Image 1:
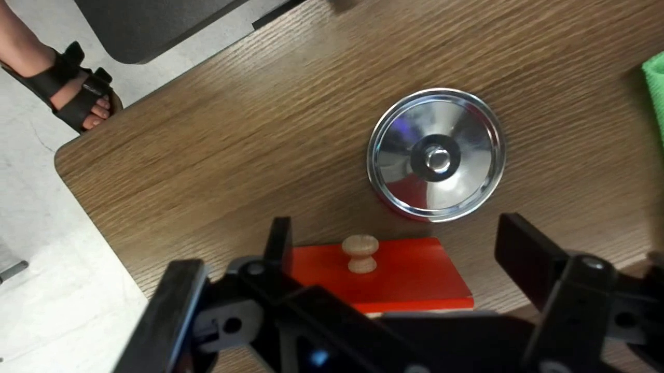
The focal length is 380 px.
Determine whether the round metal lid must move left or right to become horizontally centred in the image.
left
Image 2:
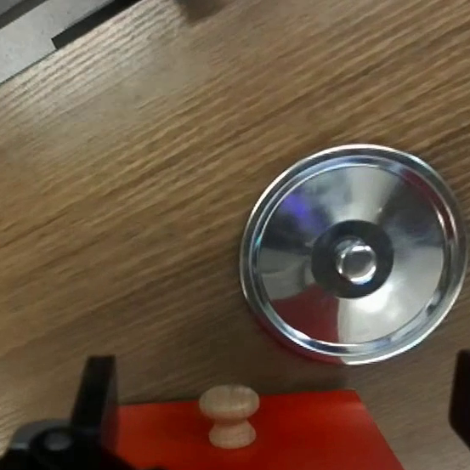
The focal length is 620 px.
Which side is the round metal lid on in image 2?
right
